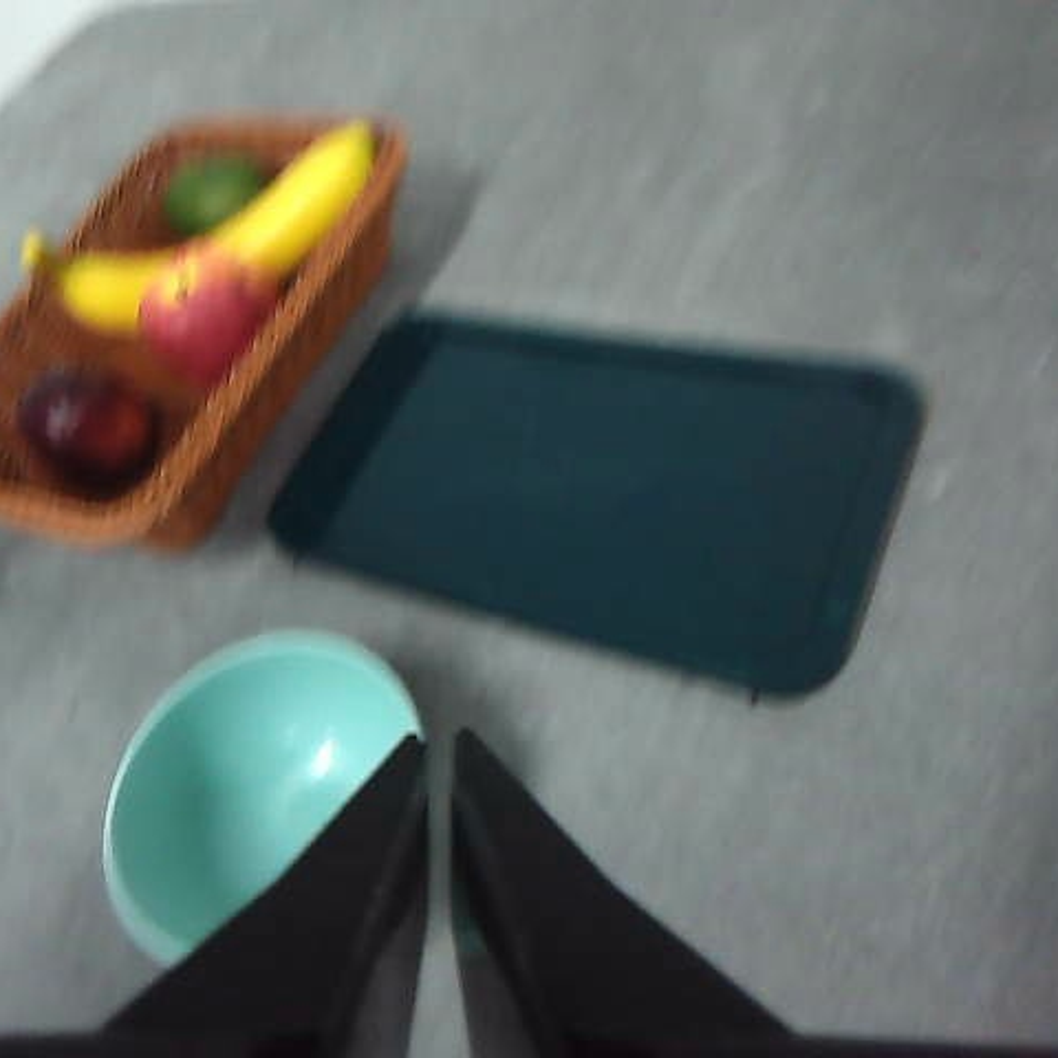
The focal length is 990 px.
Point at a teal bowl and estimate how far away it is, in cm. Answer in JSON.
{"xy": [267, 737], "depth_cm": 40.2}
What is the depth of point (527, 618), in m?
0.410
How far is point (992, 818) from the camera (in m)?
0.321
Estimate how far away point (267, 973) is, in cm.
7.3
